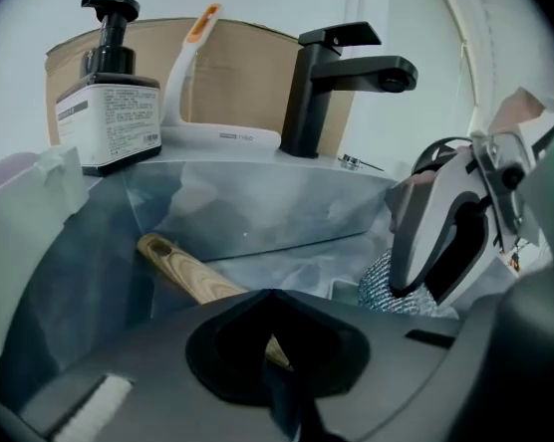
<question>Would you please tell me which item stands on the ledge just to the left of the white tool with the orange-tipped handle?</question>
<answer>A dark pump bottle with a white label stands to the left of the white tool.</answer>
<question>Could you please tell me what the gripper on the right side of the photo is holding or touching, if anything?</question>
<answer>A silvery, mesh-like scrubber</answer>
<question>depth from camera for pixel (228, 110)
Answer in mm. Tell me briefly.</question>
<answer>I'd estimate 201 millimetres.</answer>
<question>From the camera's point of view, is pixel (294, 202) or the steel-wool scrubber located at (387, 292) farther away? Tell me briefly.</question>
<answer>Pixel (294, 202) sits farther back.</answer>
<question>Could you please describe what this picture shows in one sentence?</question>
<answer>A wrist or gripper camera looks into a grey sink area with a black faucet, a dark pump bottle, a white long-handled tool and a wooden handle, while another gripper at the right holds a silvery scrubber.</answer>
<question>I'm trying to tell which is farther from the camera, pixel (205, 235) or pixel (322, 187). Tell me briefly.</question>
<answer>I'd go with pixel (322, 187).</answer>
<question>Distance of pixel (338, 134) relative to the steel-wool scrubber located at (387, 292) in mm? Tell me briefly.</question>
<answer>Approximately 319 millimetres.</answer>
